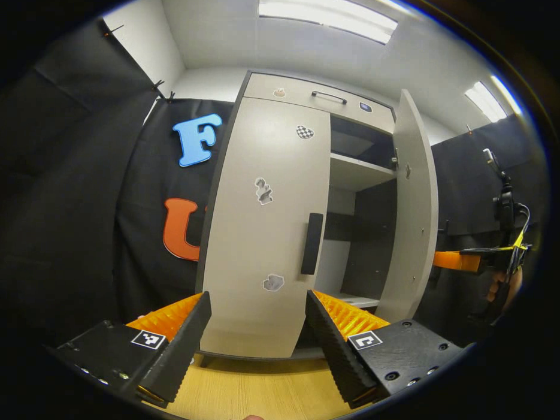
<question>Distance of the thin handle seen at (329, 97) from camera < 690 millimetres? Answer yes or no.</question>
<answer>yes</answer>
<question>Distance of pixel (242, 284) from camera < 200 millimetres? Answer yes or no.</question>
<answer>no</answer>
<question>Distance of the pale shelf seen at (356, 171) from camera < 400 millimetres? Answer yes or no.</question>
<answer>no</answer>
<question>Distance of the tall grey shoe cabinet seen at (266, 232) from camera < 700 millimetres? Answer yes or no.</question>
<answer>yes</answer>
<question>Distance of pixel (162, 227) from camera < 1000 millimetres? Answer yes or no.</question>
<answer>yes</answer>
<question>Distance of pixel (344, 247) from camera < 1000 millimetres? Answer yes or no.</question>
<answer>yes</answer>
